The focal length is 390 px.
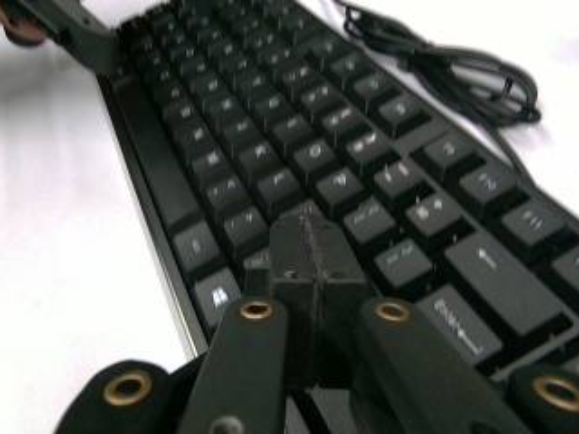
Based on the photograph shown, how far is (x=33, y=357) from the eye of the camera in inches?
5.93

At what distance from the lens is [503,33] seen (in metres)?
0.21

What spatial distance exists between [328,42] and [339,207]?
0.10 meters

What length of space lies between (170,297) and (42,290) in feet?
0.21

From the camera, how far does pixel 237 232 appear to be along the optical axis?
14.8 centimetres

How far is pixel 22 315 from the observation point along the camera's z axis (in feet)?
0.53

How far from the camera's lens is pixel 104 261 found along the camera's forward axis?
171 millimetres

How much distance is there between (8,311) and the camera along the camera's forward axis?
0.539ft

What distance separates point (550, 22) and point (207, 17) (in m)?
0.19

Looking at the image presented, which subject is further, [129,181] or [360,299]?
[129,181]

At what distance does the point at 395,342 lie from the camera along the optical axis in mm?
61

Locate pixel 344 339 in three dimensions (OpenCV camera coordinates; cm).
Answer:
(1.0, 2.3, 7.5)

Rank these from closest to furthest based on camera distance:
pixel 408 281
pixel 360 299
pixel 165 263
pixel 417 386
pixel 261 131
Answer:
pixel 417 386
pixel 360 299
pixel 408 281
pixel 165 263
pixel 261 131

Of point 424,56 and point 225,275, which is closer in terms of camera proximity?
point 225,275

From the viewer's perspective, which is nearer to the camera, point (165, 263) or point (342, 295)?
point (342, 295)

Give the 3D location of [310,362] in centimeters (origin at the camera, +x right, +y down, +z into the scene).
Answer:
(0.4, 2.8, 7.6)

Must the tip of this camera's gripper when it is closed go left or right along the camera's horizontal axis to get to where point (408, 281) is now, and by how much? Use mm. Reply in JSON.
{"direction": "right", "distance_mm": 36}

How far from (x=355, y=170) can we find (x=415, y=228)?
34mm

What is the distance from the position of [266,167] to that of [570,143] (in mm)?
124

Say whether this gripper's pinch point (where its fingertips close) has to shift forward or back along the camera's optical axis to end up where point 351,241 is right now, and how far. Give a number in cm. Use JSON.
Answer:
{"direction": "forward", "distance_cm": 2.6}

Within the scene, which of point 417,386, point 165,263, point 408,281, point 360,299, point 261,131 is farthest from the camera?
point 261,131

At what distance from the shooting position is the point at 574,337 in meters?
0.11

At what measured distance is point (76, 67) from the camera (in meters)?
0.27

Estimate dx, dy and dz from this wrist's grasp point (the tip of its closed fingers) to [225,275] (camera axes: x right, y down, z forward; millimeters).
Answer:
(-24, 12, 26)

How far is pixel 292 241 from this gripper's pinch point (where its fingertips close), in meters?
0.03

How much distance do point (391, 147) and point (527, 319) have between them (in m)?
0.07

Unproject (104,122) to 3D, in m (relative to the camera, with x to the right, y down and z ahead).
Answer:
(-0.111, -0.057, 0.228)
